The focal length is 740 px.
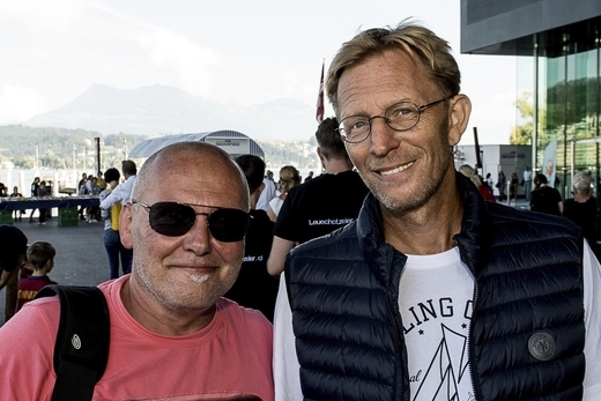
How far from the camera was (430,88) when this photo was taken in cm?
193

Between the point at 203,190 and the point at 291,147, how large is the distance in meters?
54.2

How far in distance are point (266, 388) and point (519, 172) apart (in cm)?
3435

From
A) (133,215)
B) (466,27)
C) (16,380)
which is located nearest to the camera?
(16,380)

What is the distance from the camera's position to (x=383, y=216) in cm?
196

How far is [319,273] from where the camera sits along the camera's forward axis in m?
1.93

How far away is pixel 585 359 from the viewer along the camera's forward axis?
1.79 m

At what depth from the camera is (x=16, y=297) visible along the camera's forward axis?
8.01 metres

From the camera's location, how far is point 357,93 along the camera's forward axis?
1946 mm

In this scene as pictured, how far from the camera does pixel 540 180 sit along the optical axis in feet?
52.1

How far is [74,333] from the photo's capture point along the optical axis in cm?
176

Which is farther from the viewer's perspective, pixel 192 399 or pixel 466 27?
pixel 466 27

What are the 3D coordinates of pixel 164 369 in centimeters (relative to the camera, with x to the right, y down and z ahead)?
(-34, 42, 183)

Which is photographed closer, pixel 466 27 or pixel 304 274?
pixel 304 274

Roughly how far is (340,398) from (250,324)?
1.32 ft

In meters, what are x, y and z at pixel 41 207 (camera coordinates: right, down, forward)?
(-10.28, 0.29, 29.47)

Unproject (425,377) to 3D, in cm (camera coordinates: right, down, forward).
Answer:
(31, 43, 179)

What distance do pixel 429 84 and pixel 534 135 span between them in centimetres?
3194

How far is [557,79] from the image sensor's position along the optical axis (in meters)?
31.6

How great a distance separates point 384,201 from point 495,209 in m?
0.35

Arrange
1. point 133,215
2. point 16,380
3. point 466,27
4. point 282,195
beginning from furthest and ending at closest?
point 466,27
point 282,195
point 133,215
point 16,380

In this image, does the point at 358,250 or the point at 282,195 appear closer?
the point at 358,250

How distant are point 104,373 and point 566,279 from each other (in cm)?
114
